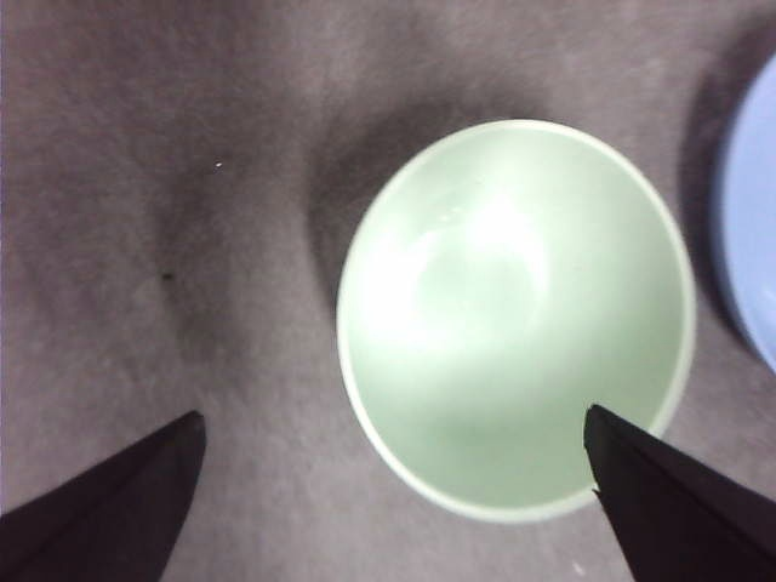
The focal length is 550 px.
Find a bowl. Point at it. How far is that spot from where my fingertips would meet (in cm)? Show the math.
Where the fingertips would meet: at (401, 423), depth ~ 12.3 cm
Bowl: at (515, 315), depth ~ 24.2 cm
Ahead = object depth - fingertip depth = 24.2 - 12.3 = 11.9 cm
Right of the fingertips ~ 5.1 cm
Down from the fingertips ~ -1.9 cm
Total distance = sqrt(ahead**2 + right**2 + down**2) = sqrt(11.9**2 + 5.1**2 + (-1.9)**2) = 13.1 cm
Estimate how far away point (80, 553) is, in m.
0.082
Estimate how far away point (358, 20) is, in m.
0.225
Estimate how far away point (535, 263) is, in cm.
23.9
